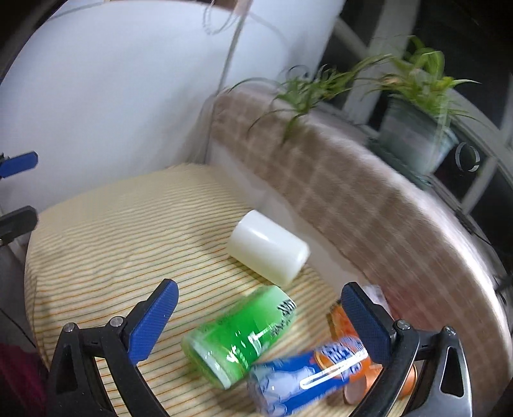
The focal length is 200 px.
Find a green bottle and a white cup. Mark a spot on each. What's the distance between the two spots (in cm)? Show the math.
Green bottle: at (223, 348), depth: about 13.2 cm
White cup: at (259, 242), depth: about 24.0 cm
Gap in the image plane: about 8.0 cm
Depth gap = 24.0 - 13.2 = 10.8 cm
Total distance = sqrt(gap in the image plane^2 + depth gap^2) = sqrt(8.0^2 + 10.8^2) = 13.4 cm
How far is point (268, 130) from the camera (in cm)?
31.2
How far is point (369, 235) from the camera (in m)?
0.229
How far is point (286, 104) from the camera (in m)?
0.273
